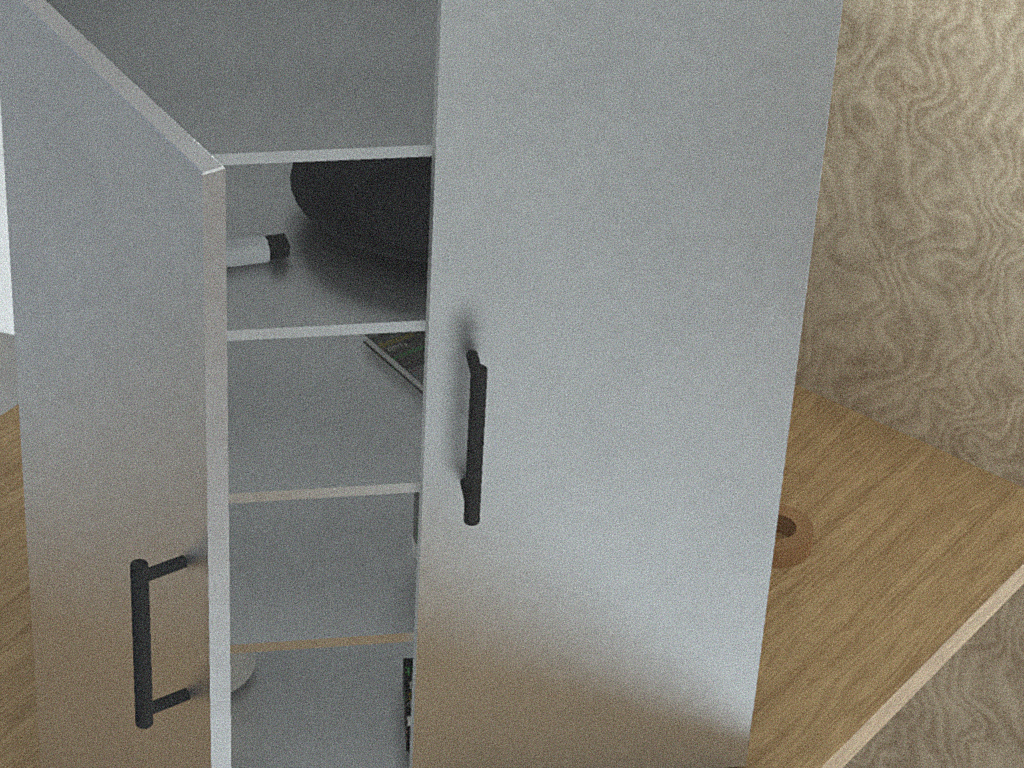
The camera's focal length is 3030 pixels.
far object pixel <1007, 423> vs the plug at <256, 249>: pixel <1007, 423>
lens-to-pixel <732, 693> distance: 2.20 m
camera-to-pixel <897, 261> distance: 2.51 m
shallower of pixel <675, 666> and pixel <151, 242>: pixel <151, 242>
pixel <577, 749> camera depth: 2.21 m
